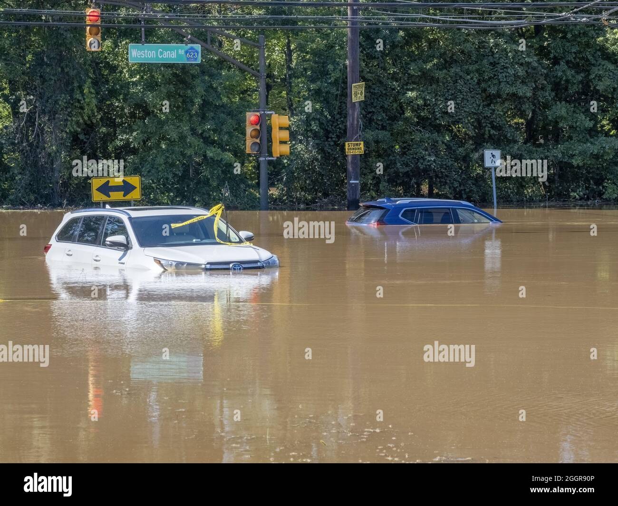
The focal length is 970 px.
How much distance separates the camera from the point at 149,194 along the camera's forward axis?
3562cm

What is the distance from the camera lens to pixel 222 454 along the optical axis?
582cm

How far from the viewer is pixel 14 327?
10.4 metres

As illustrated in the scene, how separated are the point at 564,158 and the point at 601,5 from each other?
1531cm

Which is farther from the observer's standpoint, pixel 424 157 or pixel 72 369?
pixel 424 157

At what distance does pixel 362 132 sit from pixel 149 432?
32.2m

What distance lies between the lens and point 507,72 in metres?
38.0

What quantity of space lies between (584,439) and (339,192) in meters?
32.8

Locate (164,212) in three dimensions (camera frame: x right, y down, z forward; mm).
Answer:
(-2187, -612, 14664)

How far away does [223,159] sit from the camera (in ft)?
116

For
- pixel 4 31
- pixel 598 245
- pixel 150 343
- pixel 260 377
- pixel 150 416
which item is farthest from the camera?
pixel 4 31

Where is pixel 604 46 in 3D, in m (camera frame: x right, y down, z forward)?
(12.02, -8.39, 39.34)

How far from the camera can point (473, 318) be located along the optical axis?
35.6 feet

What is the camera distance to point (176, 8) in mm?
36125

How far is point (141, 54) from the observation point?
2495 cm

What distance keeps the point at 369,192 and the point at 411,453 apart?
32859 millimetres

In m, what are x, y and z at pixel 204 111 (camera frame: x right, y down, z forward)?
(-3.88, -5.24, 35.81)

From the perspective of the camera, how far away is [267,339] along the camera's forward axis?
9.61 meters

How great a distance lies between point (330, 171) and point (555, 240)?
1804 cm

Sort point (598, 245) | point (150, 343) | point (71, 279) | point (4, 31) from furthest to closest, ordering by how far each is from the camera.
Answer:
1. point (4, 31)
2. point (598, 245)
3. point (71, 279)
4. point (150, 343)

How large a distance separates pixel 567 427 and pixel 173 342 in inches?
168

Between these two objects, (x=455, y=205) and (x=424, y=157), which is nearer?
(x=455, y=205)

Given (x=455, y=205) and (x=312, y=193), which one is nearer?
(x=455, y=205)
